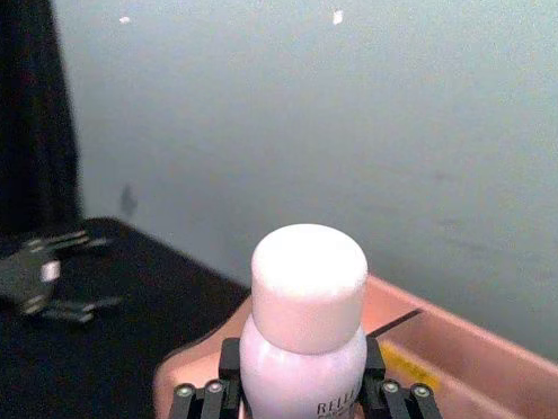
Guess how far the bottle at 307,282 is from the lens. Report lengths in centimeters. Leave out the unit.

11.5

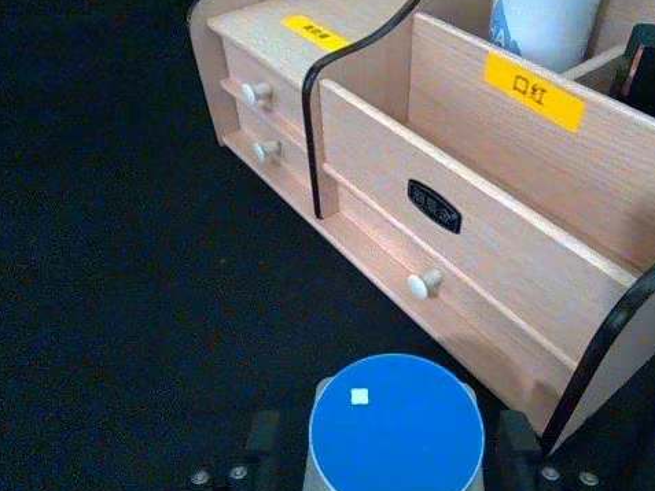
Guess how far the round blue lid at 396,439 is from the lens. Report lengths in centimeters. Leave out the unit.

16.0

